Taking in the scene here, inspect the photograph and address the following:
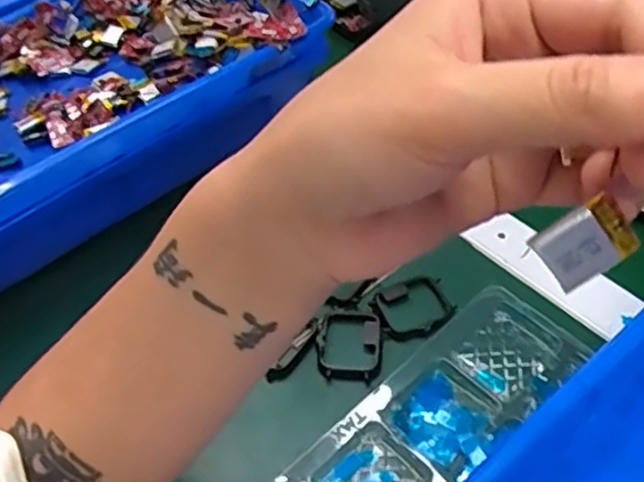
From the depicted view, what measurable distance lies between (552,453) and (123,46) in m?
0.43

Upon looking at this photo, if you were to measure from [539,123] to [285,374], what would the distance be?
286 millimetres

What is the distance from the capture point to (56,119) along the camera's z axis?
0.46 m

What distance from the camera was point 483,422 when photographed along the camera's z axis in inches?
14.47

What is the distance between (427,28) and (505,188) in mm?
60

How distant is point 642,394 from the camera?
344mm

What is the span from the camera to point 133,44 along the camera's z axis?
0.54 metres

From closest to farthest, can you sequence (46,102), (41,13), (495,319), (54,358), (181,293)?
1. (181,293)
2. (54,358)
3. (495,319)
4. (46,102)
5. (41,13)

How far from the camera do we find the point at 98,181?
0.44m

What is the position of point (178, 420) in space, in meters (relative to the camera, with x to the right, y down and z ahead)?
(-0.053, 0.067, 0.253)

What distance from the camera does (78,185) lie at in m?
0.42

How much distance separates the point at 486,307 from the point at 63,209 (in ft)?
0.88

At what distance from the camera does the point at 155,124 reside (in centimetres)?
43.3

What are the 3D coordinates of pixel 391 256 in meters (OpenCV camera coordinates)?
(0.020, 0.004, 0.195)

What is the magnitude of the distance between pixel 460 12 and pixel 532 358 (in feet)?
0.89

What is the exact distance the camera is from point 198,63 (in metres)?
0.49

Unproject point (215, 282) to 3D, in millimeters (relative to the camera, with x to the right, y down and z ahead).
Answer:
(-32, 12, 203)

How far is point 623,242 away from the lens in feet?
0.51

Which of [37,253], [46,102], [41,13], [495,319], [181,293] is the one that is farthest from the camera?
[41,13]

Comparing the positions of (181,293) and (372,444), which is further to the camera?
(372,444)

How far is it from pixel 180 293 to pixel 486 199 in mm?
98

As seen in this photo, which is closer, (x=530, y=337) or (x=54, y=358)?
(x=54, y=358)

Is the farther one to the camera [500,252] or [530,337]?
[500,252]
